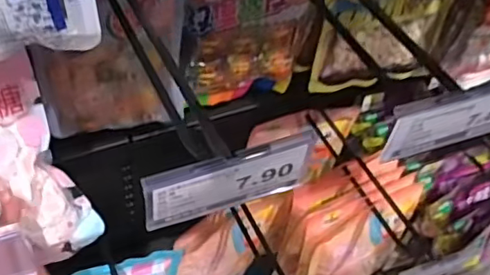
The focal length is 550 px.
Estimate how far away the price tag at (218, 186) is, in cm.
30.9
